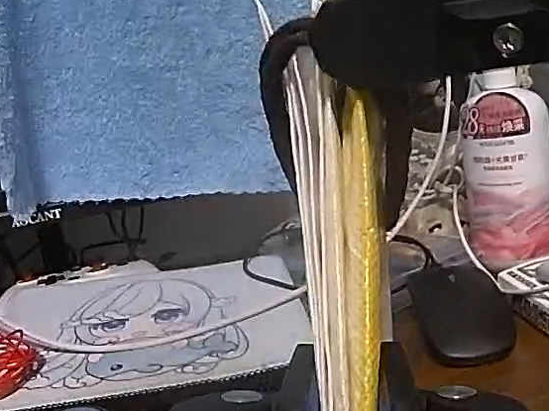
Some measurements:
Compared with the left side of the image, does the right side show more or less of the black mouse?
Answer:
more
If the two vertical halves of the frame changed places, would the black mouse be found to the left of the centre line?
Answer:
yes
